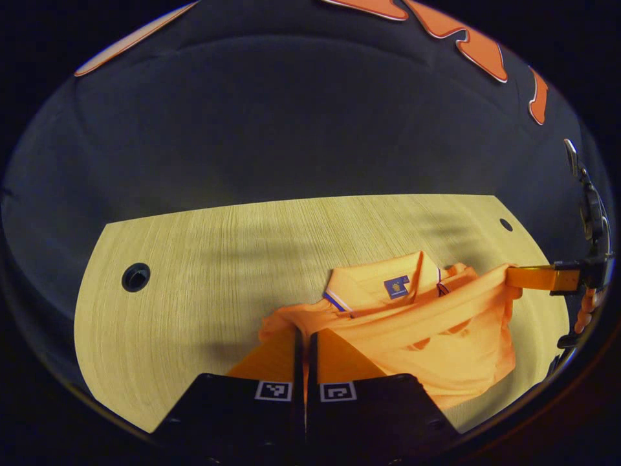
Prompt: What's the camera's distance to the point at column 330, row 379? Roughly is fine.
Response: Approximately 7 cm.

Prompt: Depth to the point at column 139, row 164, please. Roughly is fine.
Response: That's 24 cm.

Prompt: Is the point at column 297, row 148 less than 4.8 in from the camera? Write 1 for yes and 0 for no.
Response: 0

